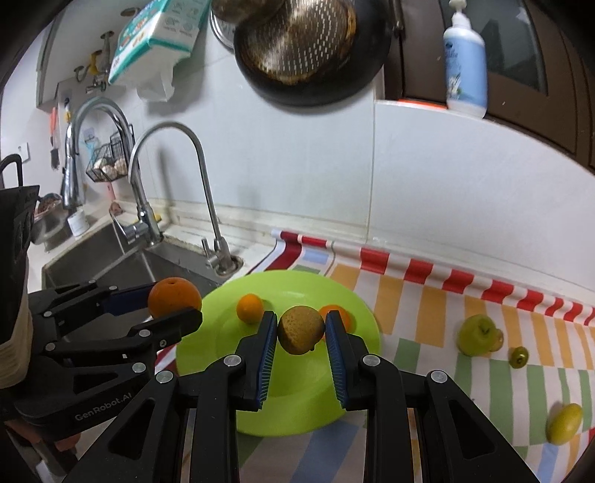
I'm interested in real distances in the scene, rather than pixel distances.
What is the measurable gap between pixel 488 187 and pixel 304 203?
0.28 meters

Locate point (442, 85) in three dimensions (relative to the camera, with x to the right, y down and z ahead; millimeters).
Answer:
(207, -249, 215)

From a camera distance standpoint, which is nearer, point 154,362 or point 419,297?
point 154,362

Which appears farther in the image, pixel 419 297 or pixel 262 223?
pixel 262 223

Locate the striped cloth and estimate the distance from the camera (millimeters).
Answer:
[428, 316], 257 millimeters

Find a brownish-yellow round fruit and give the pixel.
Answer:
(301, 328)

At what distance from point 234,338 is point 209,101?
39.9 cm

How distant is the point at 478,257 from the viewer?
263 millimetres

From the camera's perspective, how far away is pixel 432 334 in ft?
0.76

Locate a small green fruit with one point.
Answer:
[518, 357]

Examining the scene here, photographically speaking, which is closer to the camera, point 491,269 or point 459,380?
point 459,380

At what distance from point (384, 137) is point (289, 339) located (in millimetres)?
266

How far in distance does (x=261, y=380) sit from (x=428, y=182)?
0.29 meters

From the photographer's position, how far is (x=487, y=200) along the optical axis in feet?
0.73

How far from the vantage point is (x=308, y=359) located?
21.9 centimetres

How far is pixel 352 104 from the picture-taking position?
0.24 m

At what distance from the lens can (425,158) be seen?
240mm

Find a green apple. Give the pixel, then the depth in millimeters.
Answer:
[476,334], 179 millimeters

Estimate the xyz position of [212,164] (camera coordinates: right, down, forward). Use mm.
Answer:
(-177, -184, 407)

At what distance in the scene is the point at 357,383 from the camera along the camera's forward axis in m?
0.07

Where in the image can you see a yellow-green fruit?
(565, 424)

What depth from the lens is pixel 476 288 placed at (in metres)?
0.26
